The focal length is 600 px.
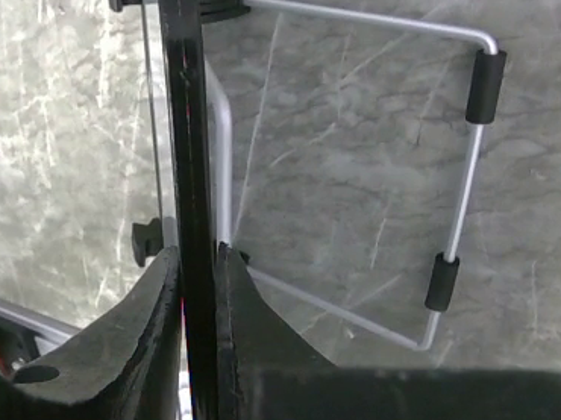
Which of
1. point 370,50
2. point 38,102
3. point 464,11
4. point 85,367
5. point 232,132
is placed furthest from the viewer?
point 38,102

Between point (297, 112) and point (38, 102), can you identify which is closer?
point (297, 112)

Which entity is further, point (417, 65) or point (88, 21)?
point (88, 21)

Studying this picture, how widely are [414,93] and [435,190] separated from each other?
0.044 meters

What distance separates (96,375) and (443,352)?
261 mm

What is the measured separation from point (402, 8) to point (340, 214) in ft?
0.339

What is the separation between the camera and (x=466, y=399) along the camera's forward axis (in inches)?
1.34

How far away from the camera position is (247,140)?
1.003 ft

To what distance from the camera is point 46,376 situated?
6.8 cm

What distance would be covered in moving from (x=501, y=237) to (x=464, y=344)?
0.063 metres

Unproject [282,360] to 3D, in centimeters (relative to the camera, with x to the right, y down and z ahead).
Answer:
(0.0, 2.0, 8.0)

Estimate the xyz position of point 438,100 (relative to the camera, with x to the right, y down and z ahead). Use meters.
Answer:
(0.064, -0.045, 0.247)

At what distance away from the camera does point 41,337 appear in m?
0.523

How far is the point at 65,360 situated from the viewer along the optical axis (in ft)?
0.251

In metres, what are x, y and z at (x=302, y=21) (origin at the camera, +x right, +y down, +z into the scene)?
(0.009, -0.083, 0.261)

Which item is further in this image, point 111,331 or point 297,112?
point 297,112

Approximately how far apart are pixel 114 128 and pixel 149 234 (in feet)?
0.238

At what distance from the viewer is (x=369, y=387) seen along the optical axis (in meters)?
0.034

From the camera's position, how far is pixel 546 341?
27.4 centimetres

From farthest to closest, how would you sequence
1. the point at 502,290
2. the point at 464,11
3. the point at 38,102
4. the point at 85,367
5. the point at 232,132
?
the point at 38,102 > the point at 232,132 > the point at 502,290 > the point at 464,11 > the point at 85,367

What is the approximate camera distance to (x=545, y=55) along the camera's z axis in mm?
221

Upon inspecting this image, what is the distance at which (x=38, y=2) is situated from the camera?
1.105ft

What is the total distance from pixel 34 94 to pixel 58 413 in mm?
377
